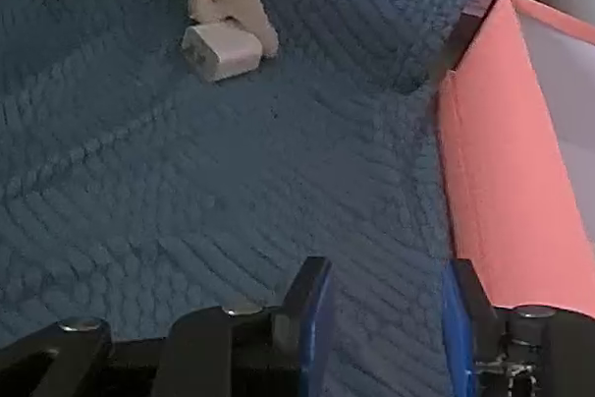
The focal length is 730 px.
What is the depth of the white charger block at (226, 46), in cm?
54.8
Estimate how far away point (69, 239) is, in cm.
36.9
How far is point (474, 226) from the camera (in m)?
0.476
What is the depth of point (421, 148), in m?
0.559
